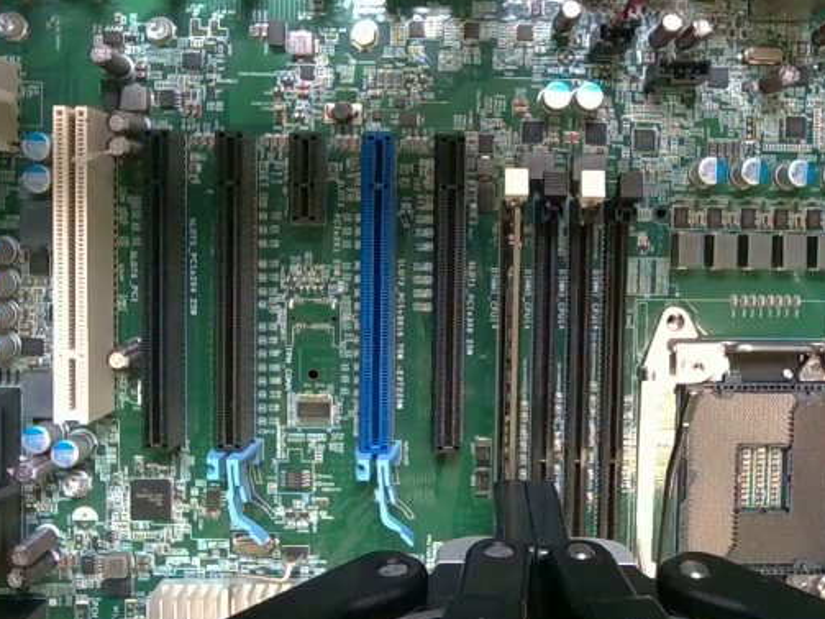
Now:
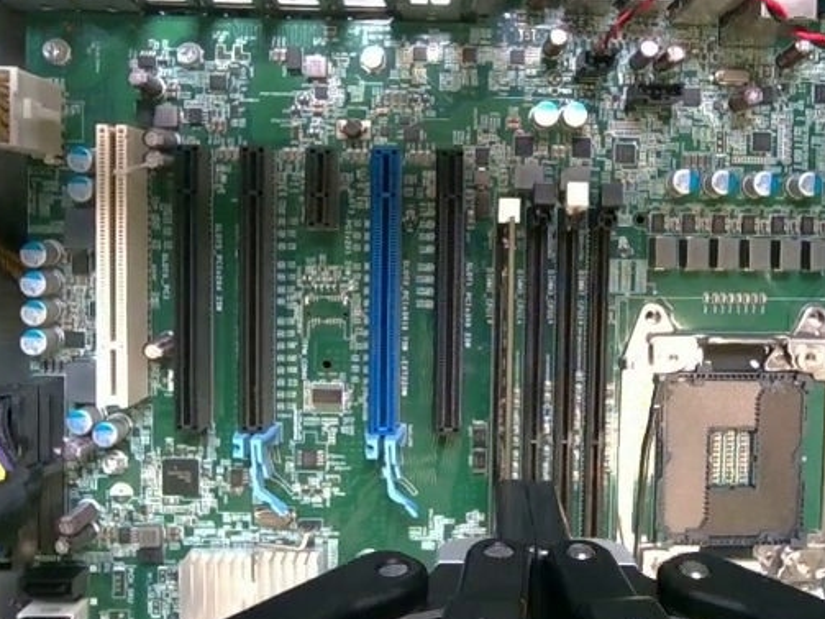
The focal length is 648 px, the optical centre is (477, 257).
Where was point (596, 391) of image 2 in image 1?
[612, 404]
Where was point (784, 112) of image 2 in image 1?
[821, 94]
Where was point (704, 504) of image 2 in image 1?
[732, 529]
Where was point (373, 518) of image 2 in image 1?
[364, 544]
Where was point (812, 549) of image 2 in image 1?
out of view
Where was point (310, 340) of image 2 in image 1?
[295, 348]
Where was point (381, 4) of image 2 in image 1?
out of view
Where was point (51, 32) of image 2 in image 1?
[6, 4]
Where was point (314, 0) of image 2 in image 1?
out of view
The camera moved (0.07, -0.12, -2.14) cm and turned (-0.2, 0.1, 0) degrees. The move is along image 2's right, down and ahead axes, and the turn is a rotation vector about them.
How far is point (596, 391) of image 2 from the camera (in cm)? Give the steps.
Match in image 1: (612, 404)
Lens distortion: small
With the camera's turn undone = (612, 404) rotated by (0.2, -0.1, 0) degrees = (611, 402)
Parallax in x = 611 - 596 = 15 px
Pixels from centre = 611 - 477 = 134 px
Depth = (focal length × move right - pixels from centre × move ahead) / parallax = (648 × 0.07 - 134 × (-2.14)) / 15 = (45.36 - (-286.76)) / 15 = 332.12 / 15 = 22.1 cm
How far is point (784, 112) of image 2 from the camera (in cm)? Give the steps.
Match in image 1: (821, 94)
Lens distortion: small
With the camera's turn undone = (821, 94) rotated by (0.2, -0.1, 0) degrees = (820, 92)
Parallax in x = 820 - 784 = 36 px
Pixels from centre = 820 - 477 = 343 px
Depth = (focal length × move right - pixels from centre × move ahead) / parallax = (648 × 0.07 - 343 × (-2.14)) / 36 = (45.36 - (-734.02)) / 36 = 779.38 / 36 = 21.6 cm
